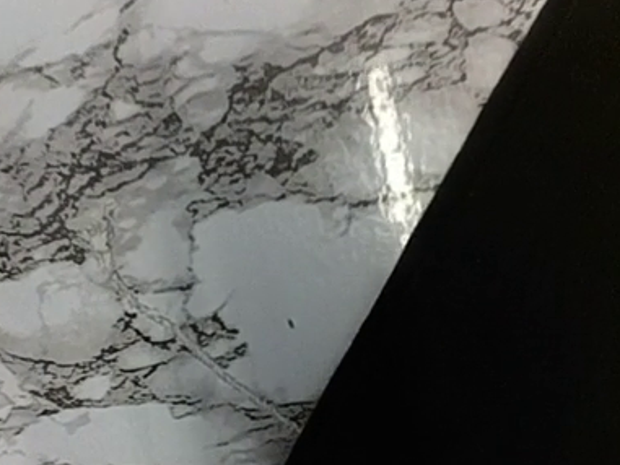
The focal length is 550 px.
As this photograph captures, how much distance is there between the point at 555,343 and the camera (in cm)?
10.4

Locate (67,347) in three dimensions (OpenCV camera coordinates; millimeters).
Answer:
(-56, 25, 116)

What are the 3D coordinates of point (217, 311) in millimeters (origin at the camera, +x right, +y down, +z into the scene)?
(-19, 16, 113)

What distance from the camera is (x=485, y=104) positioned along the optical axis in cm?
10.9

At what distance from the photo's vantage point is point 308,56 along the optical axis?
11.4 cm

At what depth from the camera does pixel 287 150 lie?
0.370 feet

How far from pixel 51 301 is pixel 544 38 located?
0.409 feet

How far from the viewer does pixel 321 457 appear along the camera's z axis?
0.353ft

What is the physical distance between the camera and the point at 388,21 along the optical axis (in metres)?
0.112

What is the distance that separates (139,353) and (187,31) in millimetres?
72

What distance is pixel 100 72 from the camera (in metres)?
0.118

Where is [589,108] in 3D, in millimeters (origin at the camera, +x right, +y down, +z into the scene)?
(59, -28, 105)

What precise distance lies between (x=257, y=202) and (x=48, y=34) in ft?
0.228

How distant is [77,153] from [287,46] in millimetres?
53

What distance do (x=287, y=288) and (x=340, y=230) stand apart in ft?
0.053

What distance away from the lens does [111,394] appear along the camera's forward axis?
114 millimetres

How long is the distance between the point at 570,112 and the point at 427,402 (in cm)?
6.8

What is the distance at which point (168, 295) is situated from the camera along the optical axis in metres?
0.114
